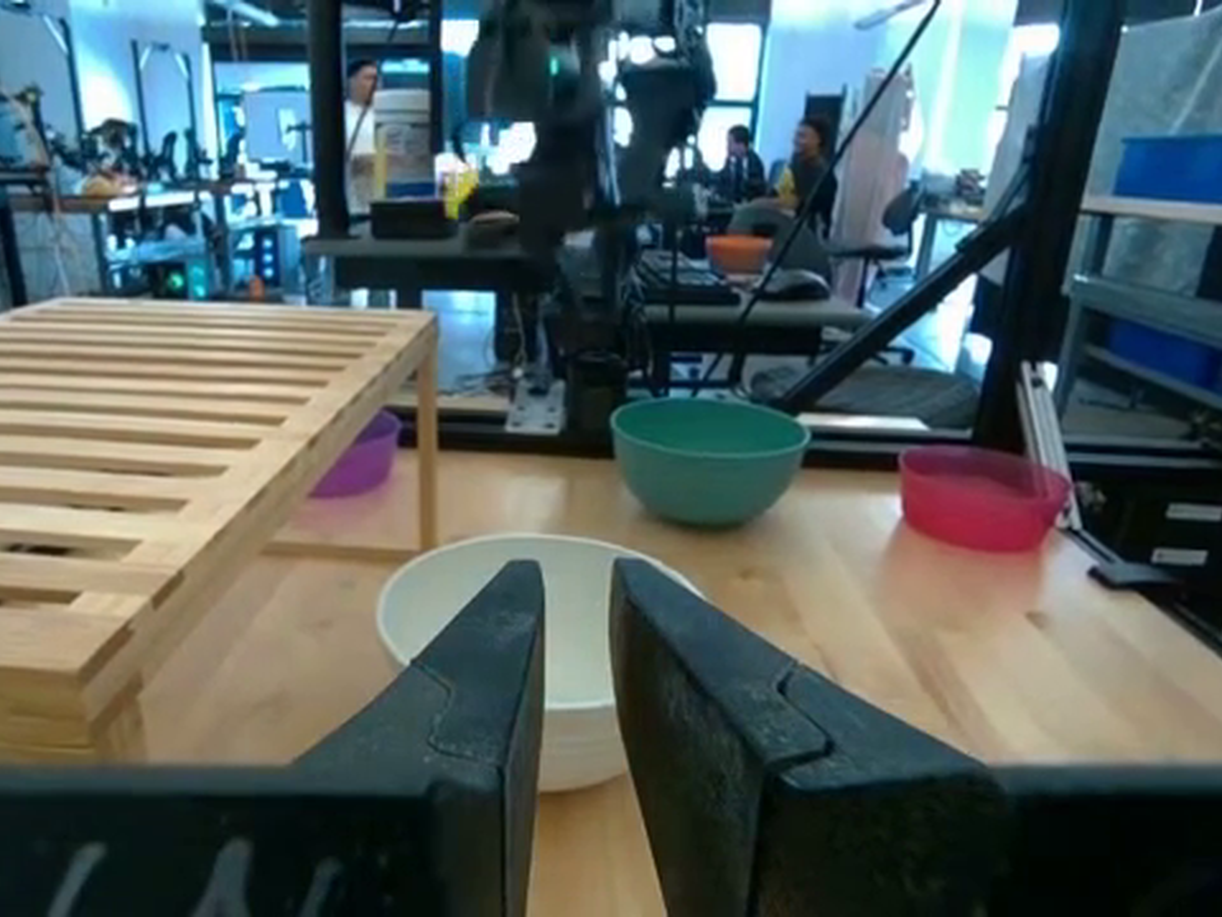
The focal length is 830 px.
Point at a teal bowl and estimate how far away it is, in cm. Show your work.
Position in the image: (698, 482)
Edges: (619, 463), (800, 463)
Apparent span = 800 - 619 = 181 px
Physical span ~ 13.0 cm
Distance = focal length * physical span / apparent span = 830 * 13.0 / 181 = 59.6 cm
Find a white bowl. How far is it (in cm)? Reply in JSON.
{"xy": [439, 582], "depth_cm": 41.2}
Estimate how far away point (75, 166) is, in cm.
369.3
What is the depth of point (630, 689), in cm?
9.3
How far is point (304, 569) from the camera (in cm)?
55.0
